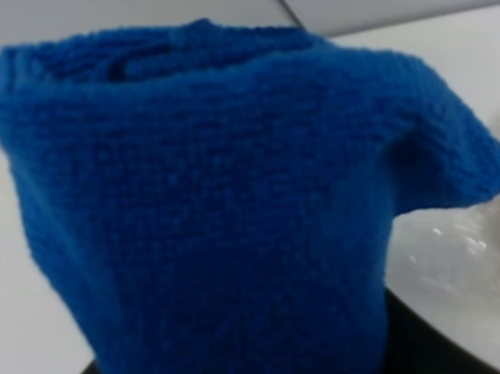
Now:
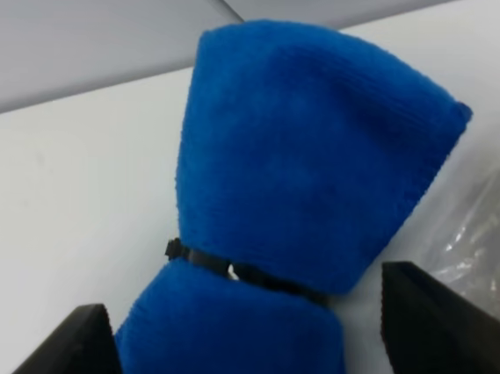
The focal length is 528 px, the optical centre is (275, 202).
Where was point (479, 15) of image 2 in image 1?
out of view
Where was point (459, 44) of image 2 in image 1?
out of view
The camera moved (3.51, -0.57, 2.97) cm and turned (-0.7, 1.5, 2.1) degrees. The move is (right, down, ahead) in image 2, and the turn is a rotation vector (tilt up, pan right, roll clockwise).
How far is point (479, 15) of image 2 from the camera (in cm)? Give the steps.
Match in image 1: out of view, so can't triangulate
Depth ≈ 21.4 cm
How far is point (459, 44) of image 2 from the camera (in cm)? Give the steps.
Match in image 1: out of view, so can't triangulate
Depth ≈ 21.4 cm
